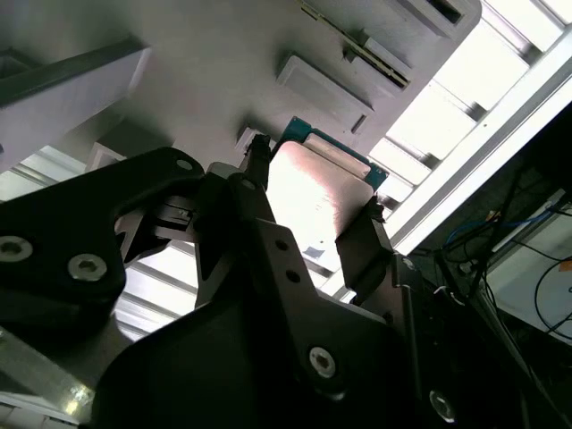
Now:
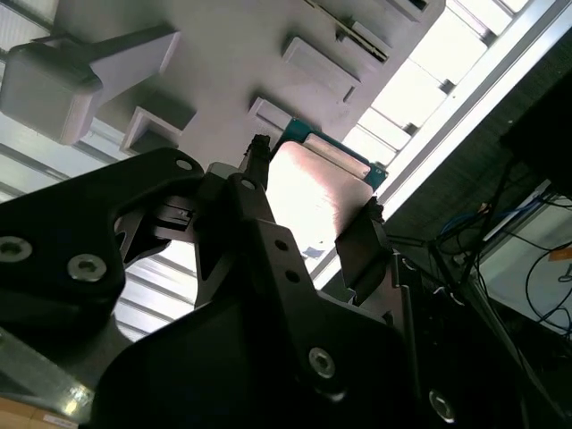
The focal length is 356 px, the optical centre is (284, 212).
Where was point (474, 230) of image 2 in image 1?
[482, 238]
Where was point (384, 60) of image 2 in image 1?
[404, 85]
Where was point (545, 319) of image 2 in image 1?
[554, 330]
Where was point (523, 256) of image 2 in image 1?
[532, 267]
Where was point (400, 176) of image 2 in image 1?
[417, 214]
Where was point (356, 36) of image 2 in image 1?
[369, 56]
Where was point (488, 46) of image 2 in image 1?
[530, 65]
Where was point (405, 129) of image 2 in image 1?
[423, 160]
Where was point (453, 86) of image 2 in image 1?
[485, 112]
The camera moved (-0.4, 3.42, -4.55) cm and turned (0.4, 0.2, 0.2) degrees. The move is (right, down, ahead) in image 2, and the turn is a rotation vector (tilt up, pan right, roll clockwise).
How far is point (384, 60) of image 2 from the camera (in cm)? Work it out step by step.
In image 1: (404, 85)
Lens distortion: small
Without the rotation = (404, 85) rotated by (-0.4, -0.2, -0.2) degrees = (402, 88)
Disparity in y = 88 - 60 = 28 px
Pixels from centre = 88 - 212 = -124 px
Depth = (focal length × move down - pixels from centre × move ahead) / disparity = (356 × 3.42 - (-124) × (-4.55)) / 28 = (1217.52 - 564.2) / 28 = 653.32 / 28 = 23.3 cm
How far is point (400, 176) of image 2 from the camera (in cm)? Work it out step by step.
In image 1: (417, 214)
Lens distortion: small
Without the rotation = (417, 214) rotated by (-0.4, -0.2, -0.2) degrees = (416, 216)
Disparity in y = 216 - 176 = 40 px
Pixels from centre = 216 - 212 = 4 px
Depth = (focal length × move down - pixels from centre × move ahead) / disparity = (356 × 3.42 - 4 × (-4.55)) / 40 = (1217.52 - (-18.2)) / 40 = 1235.72 / 40 = 30.9 cm
